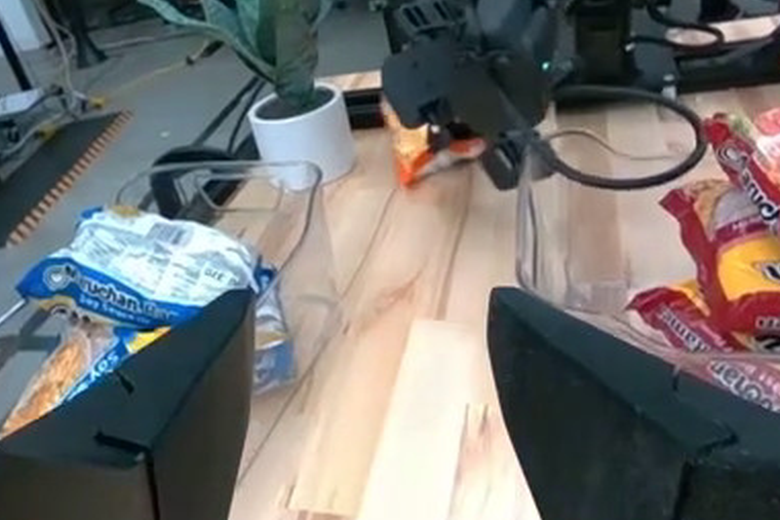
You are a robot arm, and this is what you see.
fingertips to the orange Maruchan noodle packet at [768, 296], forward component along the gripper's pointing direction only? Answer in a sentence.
Only counting the approach direction, the orange Maruchan noodle packet at [768, 296] is forward of the fingertip plane by 6.8 in.

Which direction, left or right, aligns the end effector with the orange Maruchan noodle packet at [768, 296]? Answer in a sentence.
In this image, the orange Maruchan noodle packet at [768, 296] sits on the gripper's right.

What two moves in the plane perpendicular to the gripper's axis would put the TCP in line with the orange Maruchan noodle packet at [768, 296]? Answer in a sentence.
It's 7.9 in to the right and 3.5 in down in the gripper's frame.

